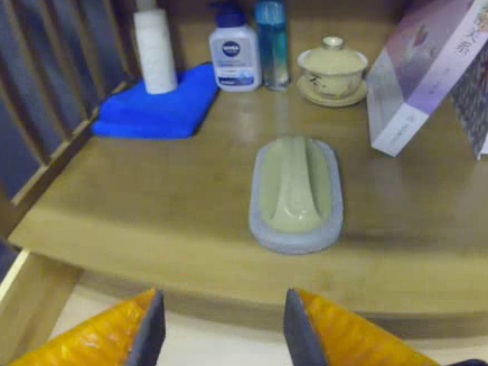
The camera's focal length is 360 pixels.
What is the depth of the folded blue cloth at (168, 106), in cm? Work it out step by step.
Real size ~ 16.4 cm
Opposite edges: (92, 128), (216, 94)
Size in pixels = sqrt((216 - 92)**2 + (128 - 94)**2) = 129 px
Distance = focal length * real size / size in pixels = 360 * 16.4 / 129 = 45.8 cm
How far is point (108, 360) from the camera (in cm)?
8.3
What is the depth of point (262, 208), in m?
0.270
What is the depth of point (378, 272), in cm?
23.7
